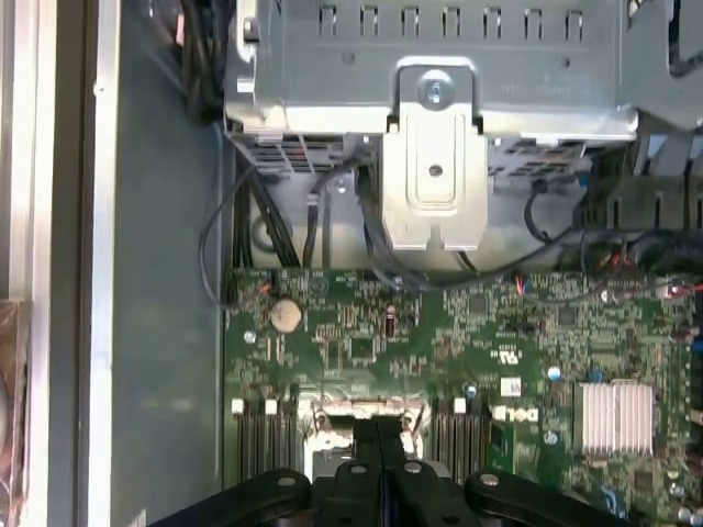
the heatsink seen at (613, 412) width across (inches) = 1.8
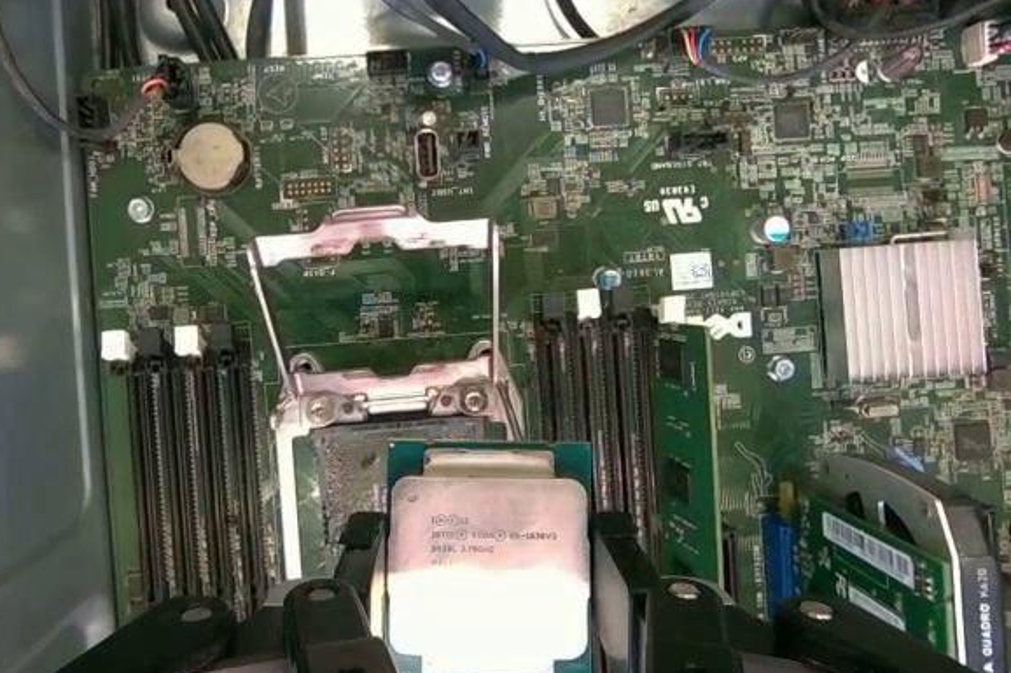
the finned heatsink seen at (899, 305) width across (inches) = 1.8
